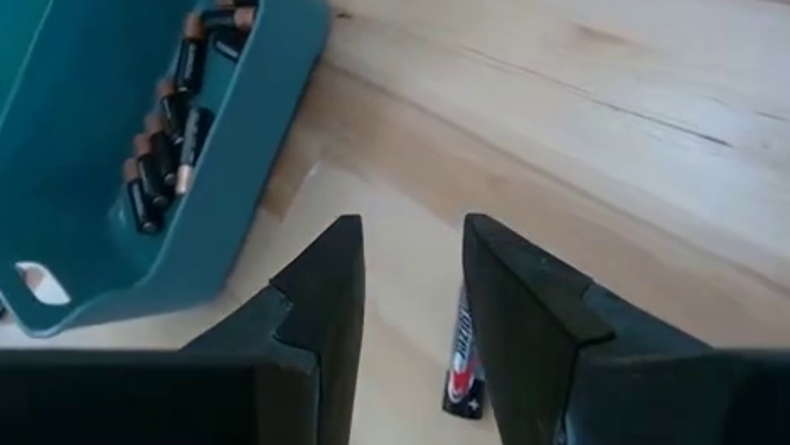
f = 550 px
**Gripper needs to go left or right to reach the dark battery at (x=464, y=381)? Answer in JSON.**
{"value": "right"}

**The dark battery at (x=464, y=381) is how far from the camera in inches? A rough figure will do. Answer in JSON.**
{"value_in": 7}

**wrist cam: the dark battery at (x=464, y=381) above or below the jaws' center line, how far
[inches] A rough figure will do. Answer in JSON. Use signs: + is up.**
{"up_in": -3}

